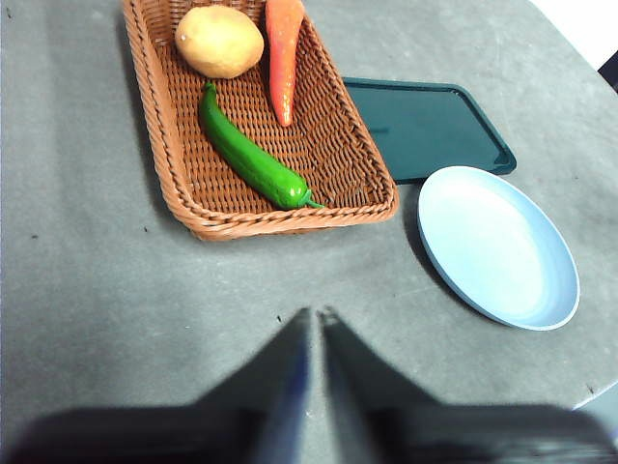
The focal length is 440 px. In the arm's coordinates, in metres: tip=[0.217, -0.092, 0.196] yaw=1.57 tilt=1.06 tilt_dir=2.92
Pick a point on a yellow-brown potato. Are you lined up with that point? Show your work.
Yellow-brown potato: at (220, 41)
Spot straight below the gripper: (208, 453)
Error right in the picture ~ -0.049 m (as if seen from straight overhead; perspective puts the point's pixel right of the landing spot)
Error up in the picture ~ 0.320 m
Picture right, in the arm's axes = (cos(yaw), sin(yaw)) = (cos(1.57), sin(1.57)) = (0.001, 1.000)
Picture up, in the arm's axes = (-sin(yaw), cos(yaw)) = (-1.000, 0.001)
Move = error right * picture right + error up * picture up = -0.049 * (0.001, 1.000) + 0.320 * (-1.000, 0.001) = (-0.320, -0.049) m
Goal = tip + move = (0.217, -0.092) + (-0.320, -0.049) = (-0.103, -0.141) m
Distance to move = sqrt((-0.320)**2 + (-0.049)**2) = 0.324 m
Lined up (within 0.02 m)? 0.324 >= 0.02, so no
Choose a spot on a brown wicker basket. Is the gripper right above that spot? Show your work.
Brown wicker basket: at (168, 145)
Spot straight below the gripper: (208, 453)
Error right in the picture ~ -0.067 m
Error up in the picture ~ 0.186 m
Picture right, in the arm's axes = (cos(yaw), sin(yaw)) = (cos(1.57), sin(1.57)) = (0.001, 1.000)
Picture up, in the arm's axes = (-sin(yaw), cos(yaw)) = (-1.000, 0.001)
Move = error right * picture right + error up * picture up = -0.067 * (0.001, 1.000) + 0.186 * (-1.000, 0.001) = (-0.186, -0.067) m
Goal = tip + move = (0.217, -0.092) + (-0.186, -0.067) = (0.031, -0.159) m
Distance to move = sqrt((-0.186)**2 + (-0.067)**2) = 0.198 m
Lined up (within 0.02 m)? 0.198 >= 0.02, so no
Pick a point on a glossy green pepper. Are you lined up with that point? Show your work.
Glossy green pepper: at (249, 153)
Spot straight below the gripper: (208, 453)
Error right in the picture ~ -0.006 m (as if seen from straight overhead; perspective puts the point's pixel right of the landing spot)
Error up in the picture ~ 0.223 m
Picture right, in the arm's axes = (cos(yaw), sin(yaw)) = (cos(1.57), sin(1.57)) = (0.001, 1.000)
Picture up, in the arm's axes = (-sin(yaw), cos(yaw)) = (-1.000, 0.001)
Move = error right * picture right + error up * picture up = -0.006 * (0.001, 1.000) + 0.223 * (-1.000, 0.001) = (-0.223, -0.006) m
Goal = tip + move = (0.217, -0.092) + (-0.223, -0.006) = (-0.006, -0.098) m
Distance to move = sqrt((-0.223)**2 + (-0.006)**2) = 0.223 m
Lined up (within 0.02 m)? 0.223 >= 0.02, so no
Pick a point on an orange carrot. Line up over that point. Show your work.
Orange carrot: at (283, 56)
Spot straight below the gripper: (208, 453)
Error right in the picture ~ 0.012 m
Error up in the picture ~ 0.346 m
Picture right, in the arm's axes = (cos(yaw), sin(yaw)) = (cos(1.57), sin(1.57)) = (0.001, 1.000)
Picture up, in the arm's axes = (-sin(yaw), cos(yaw)) = (-1.000, 0.001)
Move = error right * picture right + error up * picture up = 0.012 * (0.001, 1.000) + 0.346 * (-1.000, 0.001) = (-0.346, 0.012) m
Goal = tip + move = (0.217, -0.092) + (-0.346, 0.012) = (-0.129, -0.080) m
Distance to move = sqrt((-0.346)**2 + 0.012**2) = 0.346 m
Lined up to begin with (within 0.02 m)? 0.346 >= 0.02, so no
